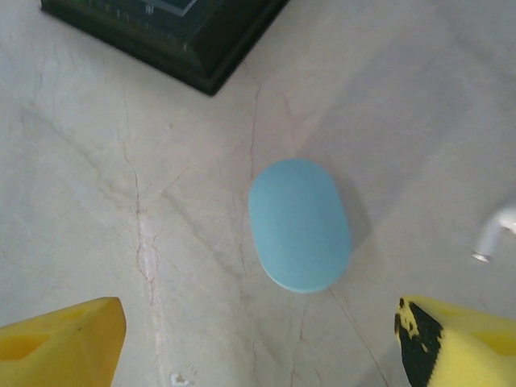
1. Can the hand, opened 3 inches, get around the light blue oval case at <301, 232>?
Yes.
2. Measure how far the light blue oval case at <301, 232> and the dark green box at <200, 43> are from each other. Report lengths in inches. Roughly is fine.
Estimated: 4 inches.
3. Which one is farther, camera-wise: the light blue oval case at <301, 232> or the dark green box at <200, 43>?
The dark green box, it's more distant.
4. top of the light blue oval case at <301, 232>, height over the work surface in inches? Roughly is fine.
It reaches 1 inch.
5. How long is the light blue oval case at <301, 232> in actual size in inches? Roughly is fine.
It's 2 inches long.
